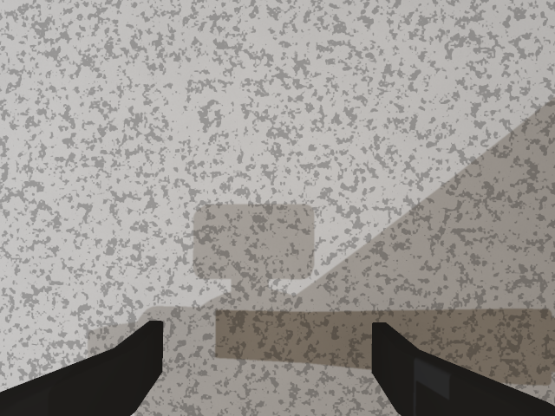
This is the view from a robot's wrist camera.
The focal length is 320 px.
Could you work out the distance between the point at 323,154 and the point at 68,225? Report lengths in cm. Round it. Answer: 13 cm
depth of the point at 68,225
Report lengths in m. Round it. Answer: 0.15 m
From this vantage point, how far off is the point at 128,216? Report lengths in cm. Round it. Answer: 15 cm
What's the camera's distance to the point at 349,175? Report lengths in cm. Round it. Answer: 15 cm
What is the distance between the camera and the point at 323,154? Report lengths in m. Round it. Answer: 0.15 m
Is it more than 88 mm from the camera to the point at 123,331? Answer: yes
